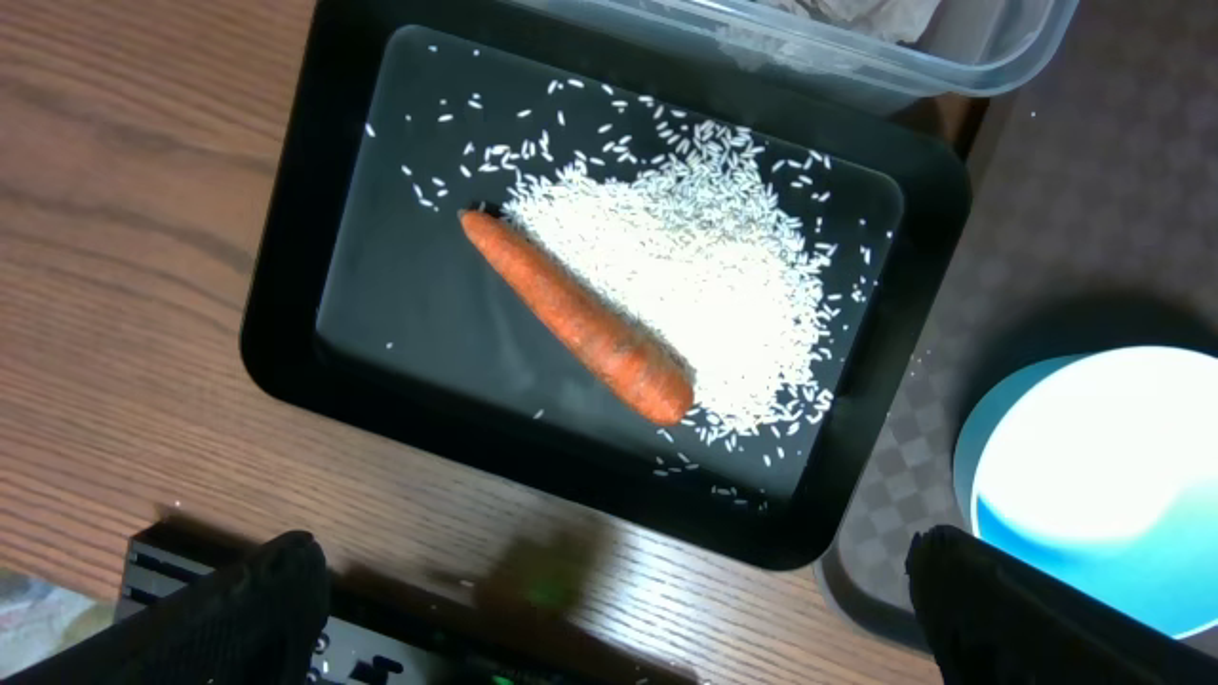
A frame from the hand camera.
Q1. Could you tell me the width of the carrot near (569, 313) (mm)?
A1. About 27 millimetres

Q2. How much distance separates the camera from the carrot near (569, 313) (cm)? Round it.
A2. About 27 centimetres

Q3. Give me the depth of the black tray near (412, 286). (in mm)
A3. About 297 millimetres

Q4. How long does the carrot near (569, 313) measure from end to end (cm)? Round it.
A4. About 13 centimetres

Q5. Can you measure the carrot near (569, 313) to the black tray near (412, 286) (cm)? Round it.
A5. About 8 centimetres

